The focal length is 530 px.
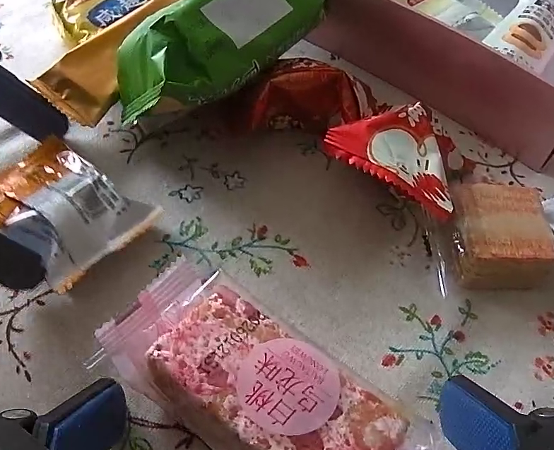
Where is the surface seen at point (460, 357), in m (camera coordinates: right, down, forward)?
(0.062, 0.044, 0.166)

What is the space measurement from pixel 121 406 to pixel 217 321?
0.04m

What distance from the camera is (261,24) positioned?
0.20 meters

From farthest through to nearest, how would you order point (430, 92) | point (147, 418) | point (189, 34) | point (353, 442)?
point (430, 92)
point (189, 34)
point (147, 418)
point (353, 442)

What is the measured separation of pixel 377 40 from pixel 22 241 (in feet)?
0.59

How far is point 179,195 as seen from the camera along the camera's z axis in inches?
7.94

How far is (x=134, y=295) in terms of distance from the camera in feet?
0.57

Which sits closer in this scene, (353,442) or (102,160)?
(353,442)

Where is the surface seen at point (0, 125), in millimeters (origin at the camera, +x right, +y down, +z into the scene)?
(-128, -48, 218)

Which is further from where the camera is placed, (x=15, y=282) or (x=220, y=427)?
(x=15, y=282)

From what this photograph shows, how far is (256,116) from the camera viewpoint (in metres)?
0.20

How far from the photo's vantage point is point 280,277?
18.2 centimetres

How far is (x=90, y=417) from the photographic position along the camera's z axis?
4.05 inches

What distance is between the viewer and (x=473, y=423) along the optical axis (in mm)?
106

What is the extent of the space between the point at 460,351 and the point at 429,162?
0.218 feet

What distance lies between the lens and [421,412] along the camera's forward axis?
15.4 centimetres

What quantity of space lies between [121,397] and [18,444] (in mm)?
52

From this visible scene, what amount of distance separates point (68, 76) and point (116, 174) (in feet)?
0.17

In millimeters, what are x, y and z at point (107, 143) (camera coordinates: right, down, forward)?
(-72, -35, 216)

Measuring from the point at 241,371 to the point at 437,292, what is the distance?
0.274 ft

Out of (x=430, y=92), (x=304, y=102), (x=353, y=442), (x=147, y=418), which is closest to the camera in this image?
(x=353, y=442)

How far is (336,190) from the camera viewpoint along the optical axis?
20.7 centimetres

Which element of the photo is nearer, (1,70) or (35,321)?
(35,321)
